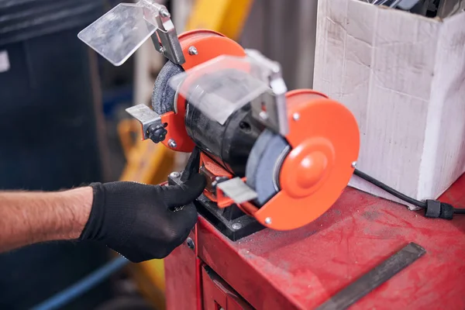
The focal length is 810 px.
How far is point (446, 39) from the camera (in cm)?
93.0
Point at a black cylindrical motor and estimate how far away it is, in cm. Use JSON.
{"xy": [225, 136], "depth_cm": 92.5}
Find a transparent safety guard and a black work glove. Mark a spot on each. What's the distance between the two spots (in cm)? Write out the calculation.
Transparent safety guard: at (222, 85), depth ≈ 92.9 cm
Black work glove: at (142, 216), depth ≈ 99.1 cm
Gap across the image ≈ 18.3 cm
Depth gap = 99.1 - 92.9 = 6.2 cm
Distance = √(gap across the image² + depth gap²) = √(18.3² + 6.2²) = 19.3 cm
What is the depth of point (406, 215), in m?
1.02
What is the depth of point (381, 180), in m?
1.05
